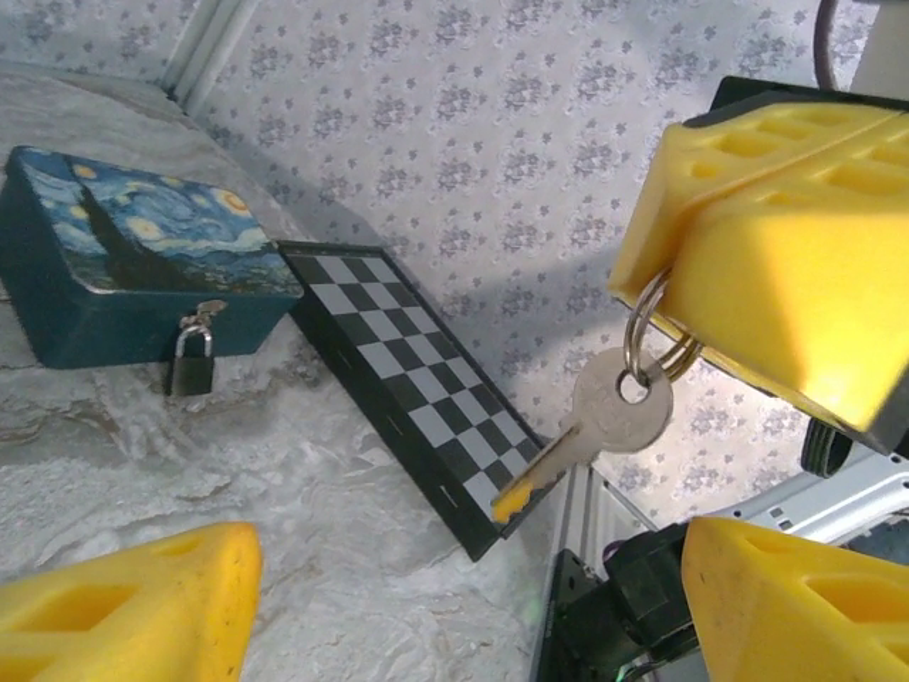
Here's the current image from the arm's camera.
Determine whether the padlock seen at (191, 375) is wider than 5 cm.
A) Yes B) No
B) No
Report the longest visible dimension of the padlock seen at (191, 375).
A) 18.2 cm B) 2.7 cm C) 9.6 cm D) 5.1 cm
D) 5.1 cm
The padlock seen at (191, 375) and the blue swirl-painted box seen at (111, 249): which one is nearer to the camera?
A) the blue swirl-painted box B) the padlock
A) the blue swirl-painted box
